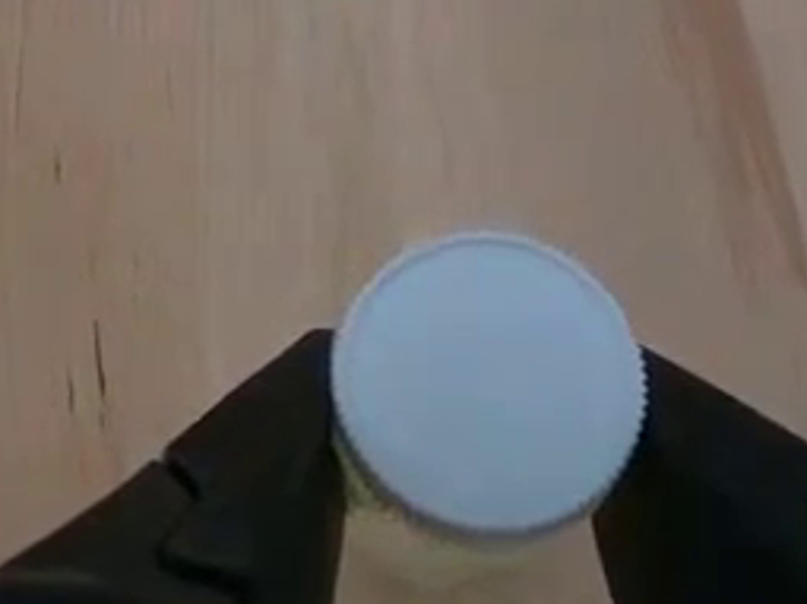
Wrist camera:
I'm wondering whether the white-capped medicine bottle is less wide than 1cm. (yes/no)
Answer:
no
Estimate depth: the white-capped medicine bottle. Report lengths in centimetres. Roughly is fine. Digits only.
Answer:
8
